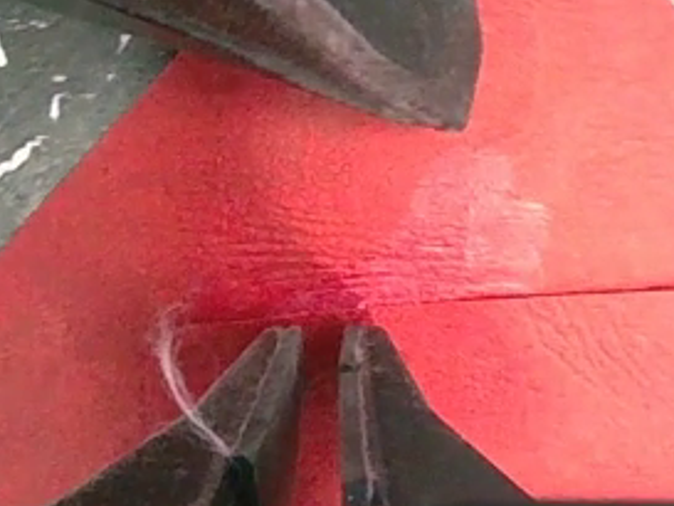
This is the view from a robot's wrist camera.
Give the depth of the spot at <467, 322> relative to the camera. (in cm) 15.3 cm.
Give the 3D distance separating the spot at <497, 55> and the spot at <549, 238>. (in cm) 2.7 cm.
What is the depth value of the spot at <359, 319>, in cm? 15.3 cm.
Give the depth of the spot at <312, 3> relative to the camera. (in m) 0.095 m.
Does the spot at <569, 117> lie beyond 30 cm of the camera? Nope.
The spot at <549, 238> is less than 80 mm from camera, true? Nope.
